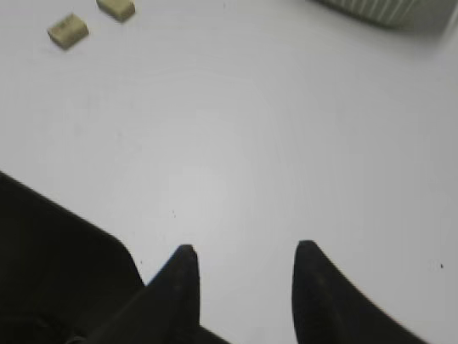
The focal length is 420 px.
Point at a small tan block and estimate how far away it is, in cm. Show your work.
Location: (70, 30)
Edge pixels: (54, 41), (83, 21)
Size in the image = √((83 − 54)² + (41 − 21)²) = 35 px
Physical size ≈ 3.3 cm
Depth = focal length × physical size / size in the image = 420 × 3.3 / 35 = 39.6 cm
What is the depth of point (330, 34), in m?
0.432
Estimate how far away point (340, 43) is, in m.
0.428
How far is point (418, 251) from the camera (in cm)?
33.9
